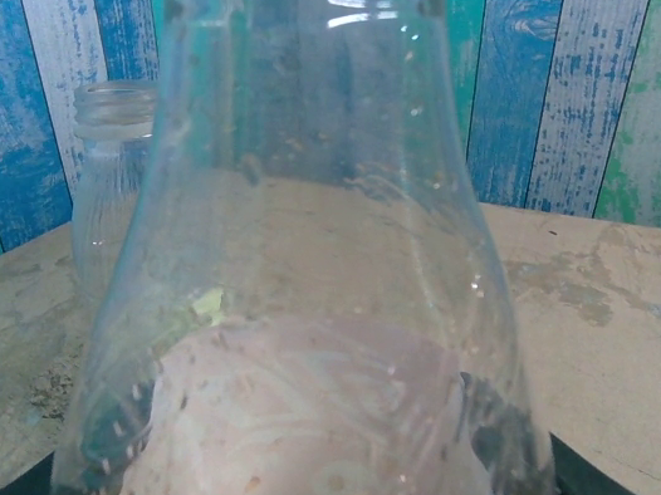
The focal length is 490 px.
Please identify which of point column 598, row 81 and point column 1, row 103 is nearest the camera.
point column 1, row 103
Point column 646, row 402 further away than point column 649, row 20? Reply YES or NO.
NO
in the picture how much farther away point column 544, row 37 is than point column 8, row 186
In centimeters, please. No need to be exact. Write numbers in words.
eight centimetres
